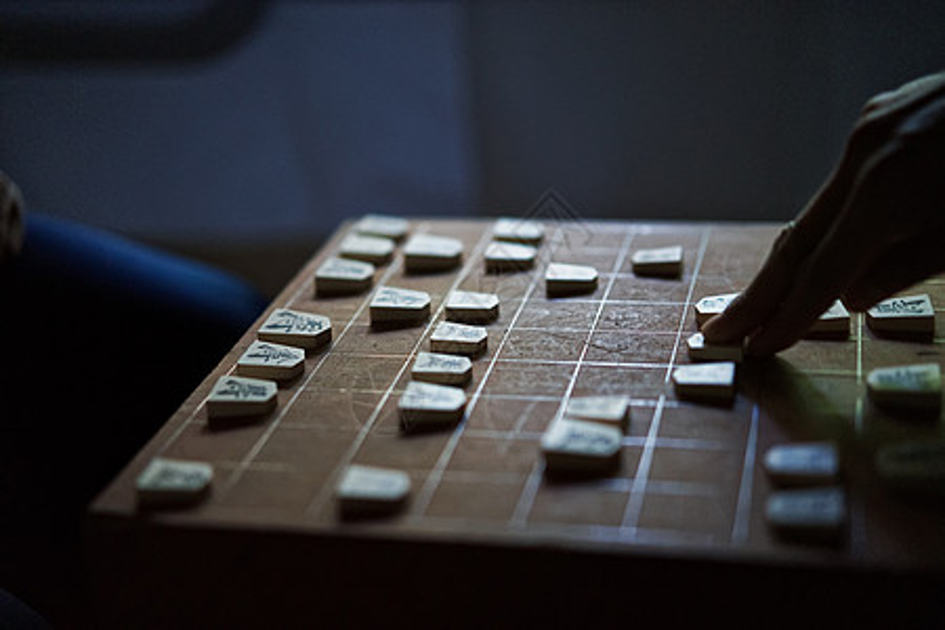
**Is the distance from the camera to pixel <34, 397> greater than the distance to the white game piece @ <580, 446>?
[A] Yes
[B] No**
A

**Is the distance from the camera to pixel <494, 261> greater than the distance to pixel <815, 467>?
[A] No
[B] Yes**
B

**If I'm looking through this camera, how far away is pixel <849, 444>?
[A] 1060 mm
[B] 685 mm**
B

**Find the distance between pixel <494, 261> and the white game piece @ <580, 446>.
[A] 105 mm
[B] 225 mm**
B

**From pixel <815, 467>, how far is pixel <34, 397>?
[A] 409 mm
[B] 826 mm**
A

